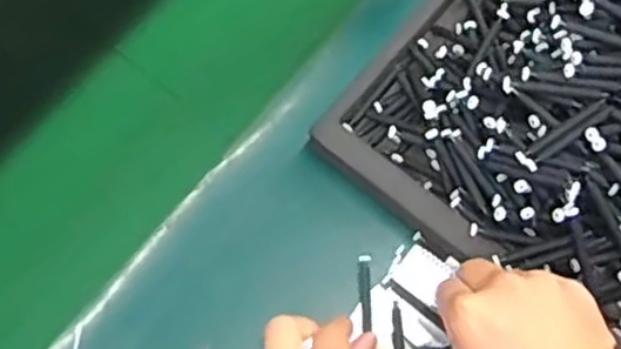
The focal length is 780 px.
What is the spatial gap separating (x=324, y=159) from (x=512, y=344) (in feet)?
0.649

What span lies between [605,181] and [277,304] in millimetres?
232

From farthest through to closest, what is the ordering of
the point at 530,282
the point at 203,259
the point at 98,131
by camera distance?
1. the point at 98,131
2. the point at 203,259
3. the point at 530,282

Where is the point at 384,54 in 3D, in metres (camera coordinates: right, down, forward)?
(0.054, -0.088, 0.578)

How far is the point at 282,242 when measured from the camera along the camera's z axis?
0.560 meters

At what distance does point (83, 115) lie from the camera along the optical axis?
622mm

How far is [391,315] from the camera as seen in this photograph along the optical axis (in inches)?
20.89

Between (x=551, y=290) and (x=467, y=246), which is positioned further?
(x=467, y=246)

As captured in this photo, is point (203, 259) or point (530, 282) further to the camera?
point (203, 259)

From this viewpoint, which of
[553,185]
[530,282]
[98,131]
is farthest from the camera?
[98,131]

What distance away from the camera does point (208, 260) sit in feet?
1.804

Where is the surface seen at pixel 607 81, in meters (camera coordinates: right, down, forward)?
(0.188, -0.059, 0.502)

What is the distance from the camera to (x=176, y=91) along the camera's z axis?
0.642 m

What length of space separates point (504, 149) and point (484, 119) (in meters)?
0.028

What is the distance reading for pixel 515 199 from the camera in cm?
51.1

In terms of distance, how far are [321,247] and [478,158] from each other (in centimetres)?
12.7

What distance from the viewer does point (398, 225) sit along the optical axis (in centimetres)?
56.0

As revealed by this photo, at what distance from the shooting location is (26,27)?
74.6 centimetres

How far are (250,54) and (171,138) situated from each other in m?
0.096

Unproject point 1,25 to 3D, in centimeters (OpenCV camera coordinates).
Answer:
(-29.1, -14.1, 73.7)

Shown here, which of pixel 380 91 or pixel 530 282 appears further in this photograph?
pixel 380 91

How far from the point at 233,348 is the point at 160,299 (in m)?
0.061

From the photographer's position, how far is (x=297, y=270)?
55.7 cm
